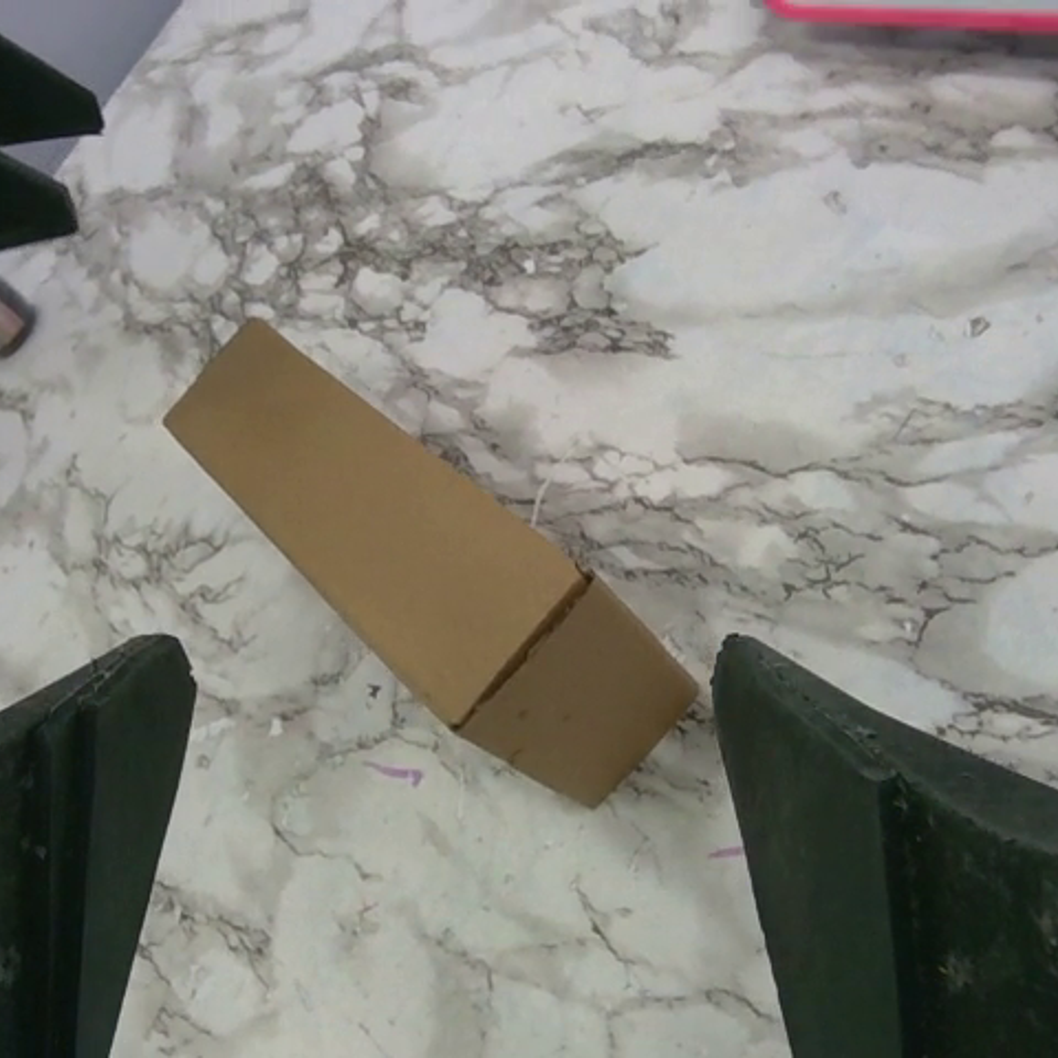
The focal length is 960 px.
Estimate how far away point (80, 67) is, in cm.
73.1
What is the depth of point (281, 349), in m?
0.320
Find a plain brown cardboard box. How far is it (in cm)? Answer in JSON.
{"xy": [512, 640], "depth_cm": 23.2}
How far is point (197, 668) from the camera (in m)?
0.410
